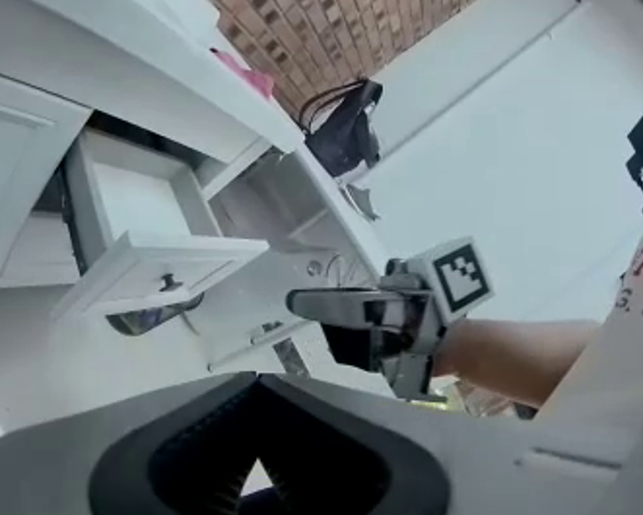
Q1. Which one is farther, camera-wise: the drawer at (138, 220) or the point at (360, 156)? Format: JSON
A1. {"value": "point at (360, 156)"}

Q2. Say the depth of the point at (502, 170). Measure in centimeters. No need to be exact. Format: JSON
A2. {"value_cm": 137}

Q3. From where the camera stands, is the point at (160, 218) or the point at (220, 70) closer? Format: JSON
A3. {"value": "point at (220, 70)"}

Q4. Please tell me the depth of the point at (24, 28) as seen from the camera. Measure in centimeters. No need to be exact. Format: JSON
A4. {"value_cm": 13}

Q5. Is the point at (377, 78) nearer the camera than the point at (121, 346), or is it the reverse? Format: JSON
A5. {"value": "point at (121, 346)"}

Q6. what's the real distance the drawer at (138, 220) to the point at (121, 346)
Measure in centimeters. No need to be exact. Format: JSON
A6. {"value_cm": 55}

